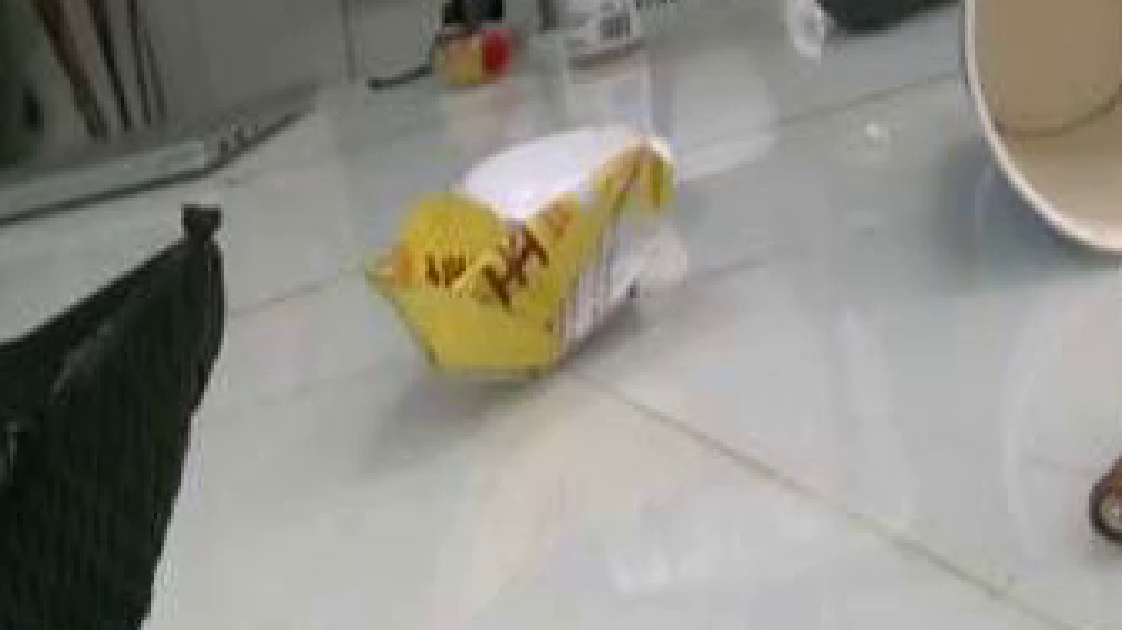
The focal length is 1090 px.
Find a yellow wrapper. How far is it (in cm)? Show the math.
Pixel: (494, 293)
Edges: (416, 336), (661, 155)
Size in the image = sqrt((661 - 416)**2 + (336 - 155)**2) = 305 px
Actual size ~ 9.2 cm
Distance from the camera = focal length * actual size / size in the image = 1090 * 9.2 / 305 = 32.9 cm
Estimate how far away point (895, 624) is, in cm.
20.3
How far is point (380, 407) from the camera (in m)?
0.353
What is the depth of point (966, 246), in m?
0.334
